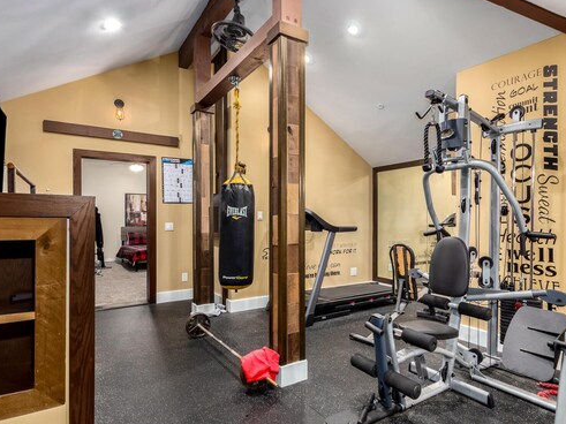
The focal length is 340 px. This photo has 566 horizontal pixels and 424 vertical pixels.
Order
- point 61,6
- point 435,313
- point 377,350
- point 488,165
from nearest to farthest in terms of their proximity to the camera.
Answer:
point 377,350
point 488,165
point 61,6
point 435,313

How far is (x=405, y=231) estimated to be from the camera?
5847 mm

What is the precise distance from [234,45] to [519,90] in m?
2.75

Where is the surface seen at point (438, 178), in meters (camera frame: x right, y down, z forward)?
(2.48, -0.54, 5.30)

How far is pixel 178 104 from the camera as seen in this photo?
17.4 feet

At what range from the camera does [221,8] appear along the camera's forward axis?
3788mm

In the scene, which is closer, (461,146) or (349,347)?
(461,146)

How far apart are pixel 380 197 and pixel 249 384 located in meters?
4.51

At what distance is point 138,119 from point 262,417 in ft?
14.4

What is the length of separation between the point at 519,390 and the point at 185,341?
2943 millimetres

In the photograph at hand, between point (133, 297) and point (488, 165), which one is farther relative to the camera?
point (133, 297)

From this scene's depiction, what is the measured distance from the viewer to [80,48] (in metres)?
3.71

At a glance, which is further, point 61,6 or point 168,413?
point 61,6

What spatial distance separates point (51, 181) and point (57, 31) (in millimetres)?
2047

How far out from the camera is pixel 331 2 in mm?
3673

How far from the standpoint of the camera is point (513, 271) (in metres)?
3.02

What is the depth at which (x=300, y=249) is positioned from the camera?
102 inches

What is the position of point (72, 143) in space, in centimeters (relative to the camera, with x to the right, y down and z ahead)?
(-276, -90, 460)

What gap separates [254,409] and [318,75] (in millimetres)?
4244

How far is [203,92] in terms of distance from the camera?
4168mm

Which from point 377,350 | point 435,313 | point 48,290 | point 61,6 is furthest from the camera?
point 435,313

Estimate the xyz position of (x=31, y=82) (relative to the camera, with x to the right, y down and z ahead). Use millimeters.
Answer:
(-2825, -1459, 3984)

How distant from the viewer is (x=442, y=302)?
2.61m
